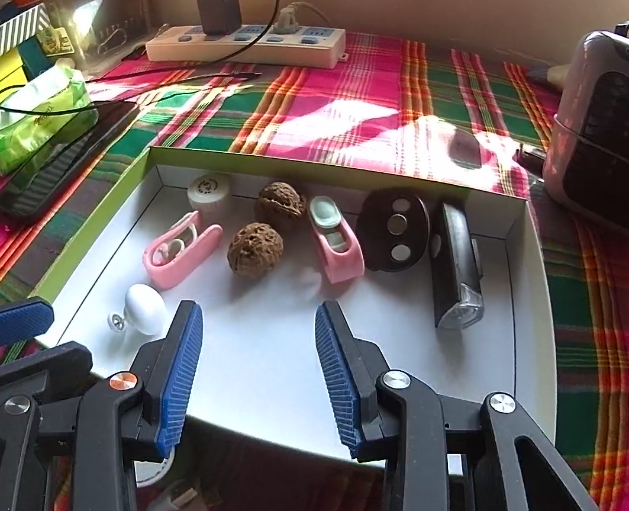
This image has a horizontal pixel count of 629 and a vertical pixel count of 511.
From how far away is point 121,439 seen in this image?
2.33 inches

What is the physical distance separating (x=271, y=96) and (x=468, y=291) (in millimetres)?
250

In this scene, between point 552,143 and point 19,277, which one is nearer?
point 19,277

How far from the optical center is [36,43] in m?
0.389

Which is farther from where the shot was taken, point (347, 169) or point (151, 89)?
point (151, 89)

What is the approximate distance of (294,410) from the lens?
0.502 ft

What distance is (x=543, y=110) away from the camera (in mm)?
322

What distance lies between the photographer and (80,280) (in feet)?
0.567

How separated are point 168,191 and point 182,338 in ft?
0.549

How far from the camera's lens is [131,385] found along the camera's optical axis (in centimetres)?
7.4

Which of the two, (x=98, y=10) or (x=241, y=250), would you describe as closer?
(x=241, y=250)

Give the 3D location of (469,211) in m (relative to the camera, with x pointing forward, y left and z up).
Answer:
(0.200, -0.092, 0.024)

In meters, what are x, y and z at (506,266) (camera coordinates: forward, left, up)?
(0.198, -0.116, -0.009)

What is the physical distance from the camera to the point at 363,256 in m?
0.182

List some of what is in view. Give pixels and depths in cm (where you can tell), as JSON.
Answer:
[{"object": "white cable plug", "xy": [176, 504]}, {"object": "black light", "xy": [457, 279], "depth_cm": 16.2}, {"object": "small heater", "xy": [625, 142]}, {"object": "white cap", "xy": [209, 193], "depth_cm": 20.9}, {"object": "black disc", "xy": [394, 231], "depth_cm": 18.5}]

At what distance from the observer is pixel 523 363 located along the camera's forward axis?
15.5 centimetres

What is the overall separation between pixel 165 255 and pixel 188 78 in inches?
10.68

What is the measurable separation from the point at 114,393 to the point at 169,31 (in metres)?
0.512
